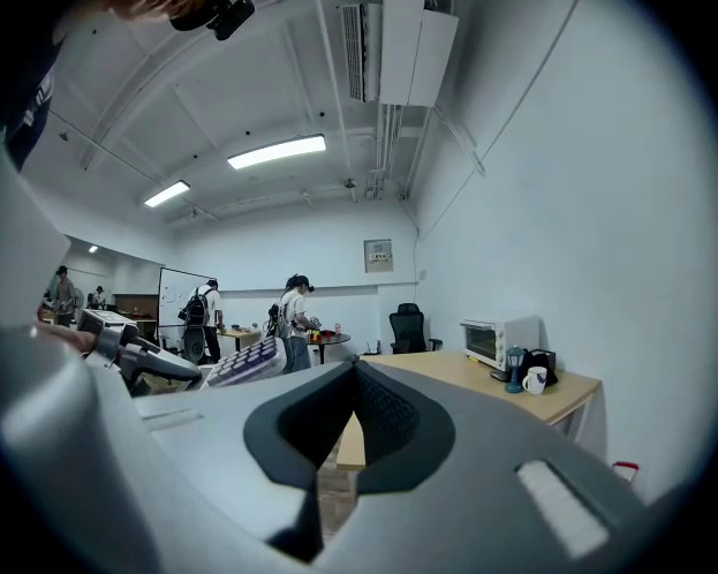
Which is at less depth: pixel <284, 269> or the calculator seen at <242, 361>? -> the calculator seen at <242, 361>
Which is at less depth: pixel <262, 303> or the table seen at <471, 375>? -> the table seen at <471, 375>
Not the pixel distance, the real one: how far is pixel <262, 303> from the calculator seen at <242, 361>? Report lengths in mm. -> about 3082 millimeters
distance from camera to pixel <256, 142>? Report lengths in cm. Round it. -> about 173 centimeters
